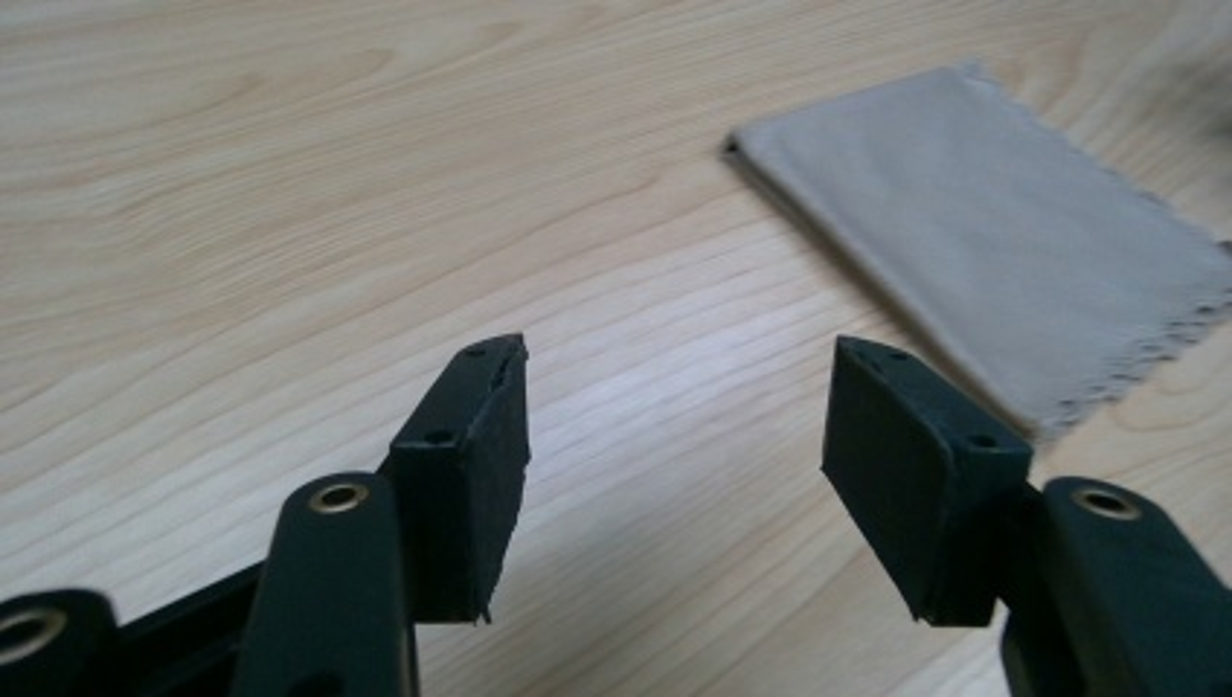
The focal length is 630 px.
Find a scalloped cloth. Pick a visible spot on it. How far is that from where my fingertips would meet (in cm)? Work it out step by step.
Where the fingertips would meet: pixel (670, 390), depth: about 11.4 cm
Scalloped cloth: pixel (1041, 265), depth: about 19.2 cm
Forward = object depth - fingertip depth = 19.2 - 11.4 = 7.8 cm
Right of the fingertips: about 12.1 cm
Down from the fingertips: about -3.3 cm
Total distance = sqrt(forward^2 + right^2 + down^2) = sqrt(7.8^2 + 12.1^2 + (-3.3)^2) = 14.8 cm
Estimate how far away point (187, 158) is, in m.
0.177
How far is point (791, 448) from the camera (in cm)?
14.6
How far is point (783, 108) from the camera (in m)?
0.225
